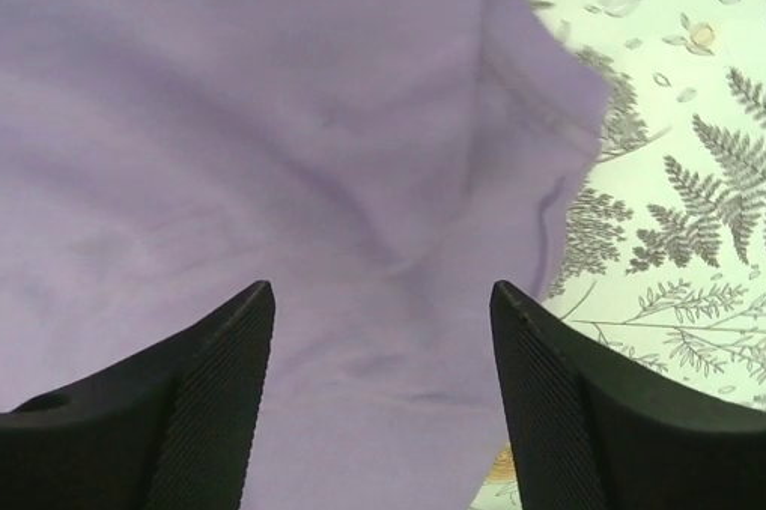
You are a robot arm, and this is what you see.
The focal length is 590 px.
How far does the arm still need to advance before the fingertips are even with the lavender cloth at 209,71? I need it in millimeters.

88 millimeters.

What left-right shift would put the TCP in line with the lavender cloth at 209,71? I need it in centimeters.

Left: 6.0 centimeters.

